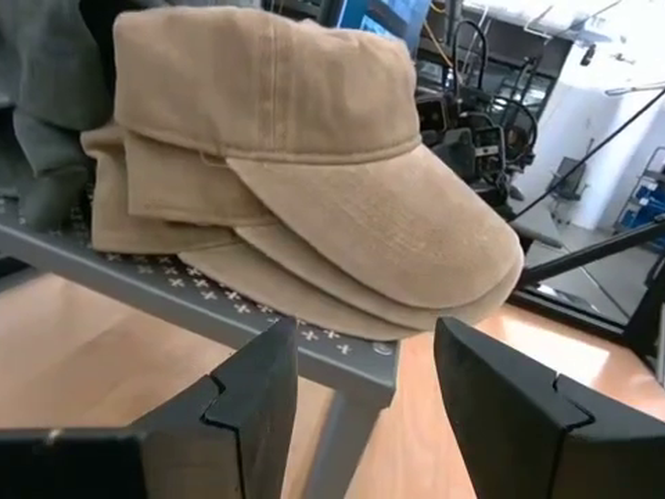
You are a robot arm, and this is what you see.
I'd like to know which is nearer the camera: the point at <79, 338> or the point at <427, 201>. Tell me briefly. The point at <427, 201> is nearer.
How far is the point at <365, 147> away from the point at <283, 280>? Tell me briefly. It comes to 2.8 inches.
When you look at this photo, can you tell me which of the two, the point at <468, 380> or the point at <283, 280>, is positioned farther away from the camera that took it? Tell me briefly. That's the point at <283, 280>.
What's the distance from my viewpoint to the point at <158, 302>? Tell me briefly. The depth is 7.7 inches.
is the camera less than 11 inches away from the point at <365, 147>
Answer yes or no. Yes.
